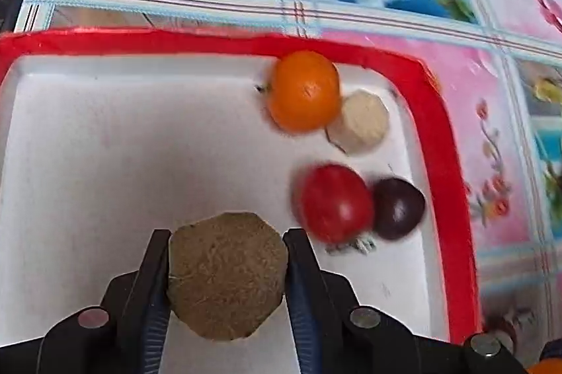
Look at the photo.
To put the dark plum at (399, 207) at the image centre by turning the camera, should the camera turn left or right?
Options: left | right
right
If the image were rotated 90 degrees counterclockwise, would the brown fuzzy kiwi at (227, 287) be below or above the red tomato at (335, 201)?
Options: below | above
below
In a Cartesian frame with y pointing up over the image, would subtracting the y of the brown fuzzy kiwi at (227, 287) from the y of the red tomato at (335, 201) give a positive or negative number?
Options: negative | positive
positive
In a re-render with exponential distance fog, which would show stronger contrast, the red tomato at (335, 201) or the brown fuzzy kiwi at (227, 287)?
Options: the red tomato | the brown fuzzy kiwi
the brown fuzzy kiwi
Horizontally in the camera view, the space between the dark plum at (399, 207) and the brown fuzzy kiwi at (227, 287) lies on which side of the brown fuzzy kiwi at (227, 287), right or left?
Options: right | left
right
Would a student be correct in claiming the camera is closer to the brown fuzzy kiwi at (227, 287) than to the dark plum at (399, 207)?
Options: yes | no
yes
